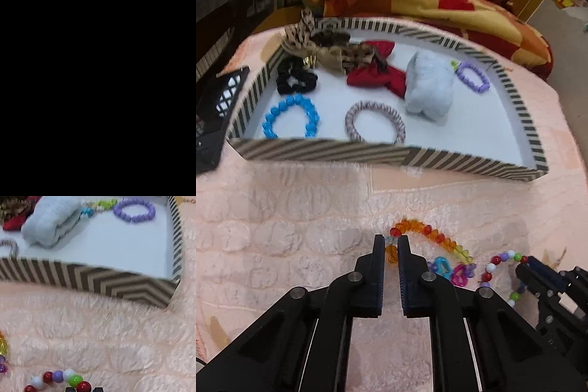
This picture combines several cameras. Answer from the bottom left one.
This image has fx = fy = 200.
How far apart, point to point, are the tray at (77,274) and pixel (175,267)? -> 8.8 cm
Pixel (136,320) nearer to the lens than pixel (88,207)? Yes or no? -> Yes
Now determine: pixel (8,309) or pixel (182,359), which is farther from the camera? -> Pixel (8,309)
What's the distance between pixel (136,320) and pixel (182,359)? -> 5.2 cm
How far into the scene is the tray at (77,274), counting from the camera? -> 17.1 cm
